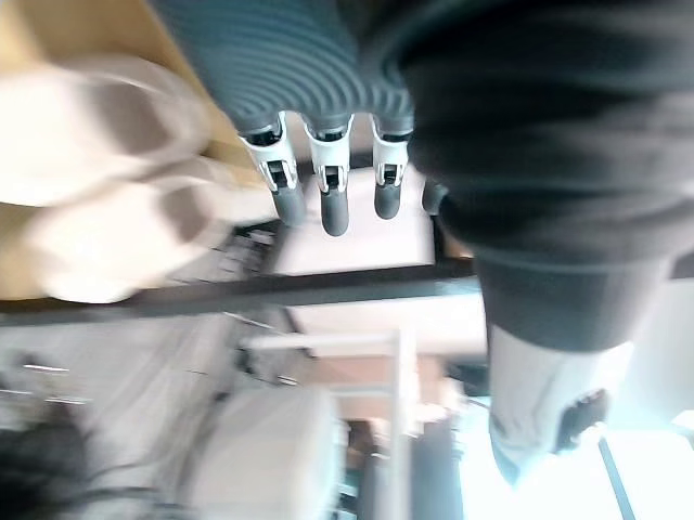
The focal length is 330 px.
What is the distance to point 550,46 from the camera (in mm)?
37

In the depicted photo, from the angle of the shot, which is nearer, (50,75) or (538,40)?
(538,40)

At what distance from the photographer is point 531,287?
5.7cm

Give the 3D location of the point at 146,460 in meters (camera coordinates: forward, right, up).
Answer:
(0.849, -0.545, -0.502)

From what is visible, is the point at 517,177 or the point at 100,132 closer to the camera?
the point at 517,177

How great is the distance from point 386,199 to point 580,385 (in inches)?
4.53

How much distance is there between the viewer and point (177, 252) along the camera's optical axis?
34.1 centimetres

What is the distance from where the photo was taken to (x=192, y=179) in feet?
1.164

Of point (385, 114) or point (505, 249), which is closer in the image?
point (505, 249)

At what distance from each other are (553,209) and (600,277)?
0.014 meters

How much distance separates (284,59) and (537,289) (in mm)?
61

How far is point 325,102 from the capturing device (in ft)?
0.282

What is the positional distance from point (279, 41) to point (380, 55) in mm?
19

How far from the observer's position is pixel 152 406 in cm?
87.7

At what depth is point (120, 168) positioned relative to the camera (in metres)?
0.290

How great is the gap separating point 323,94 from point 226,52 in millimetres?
21

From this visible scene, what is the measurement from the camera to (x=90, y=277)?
26.6cm

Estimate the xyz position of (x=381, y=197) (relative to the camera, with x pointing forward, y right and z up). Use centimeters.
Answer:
(17.1, 1.3, 3.7)

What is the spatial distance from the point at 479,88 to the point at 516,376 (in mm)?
88

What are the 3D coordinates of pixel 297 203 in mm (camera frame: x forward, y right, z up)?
(171, -31, 34)

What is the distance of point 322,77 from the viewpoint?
0.065 m

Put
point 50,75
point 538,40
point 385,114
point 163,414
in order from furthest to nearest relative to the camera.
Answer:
point 163,414 → point 50,75 → point 385,114 → point 538,40

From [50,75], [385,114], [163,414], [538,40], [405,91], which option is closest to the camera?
[538,40]
